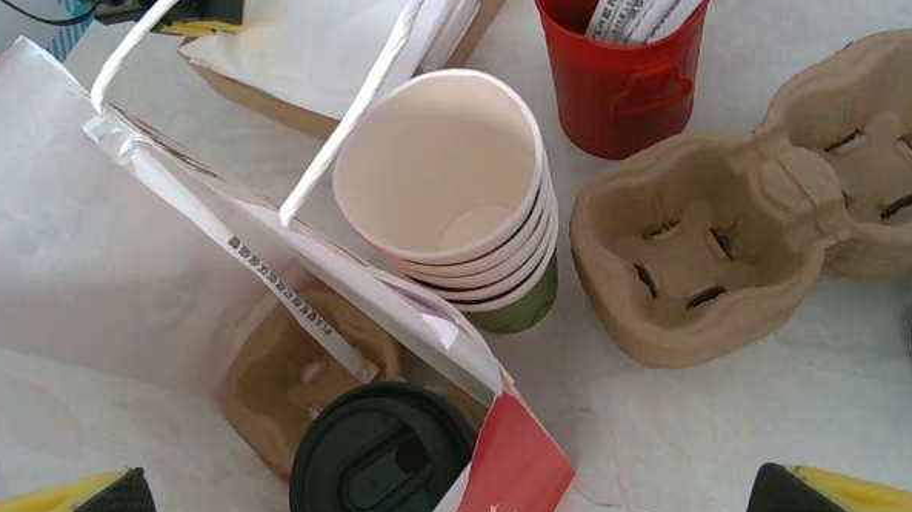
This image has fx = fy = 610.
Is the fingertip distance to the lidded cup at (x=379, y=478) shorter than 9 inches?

Yes

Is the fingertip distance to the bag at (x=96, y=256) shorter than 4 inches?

No

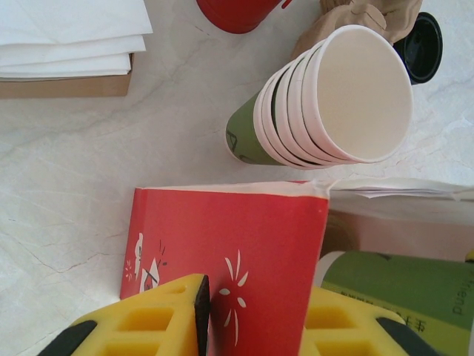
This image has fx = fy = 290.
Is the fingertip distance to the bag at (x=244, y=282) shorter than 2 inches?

Yes

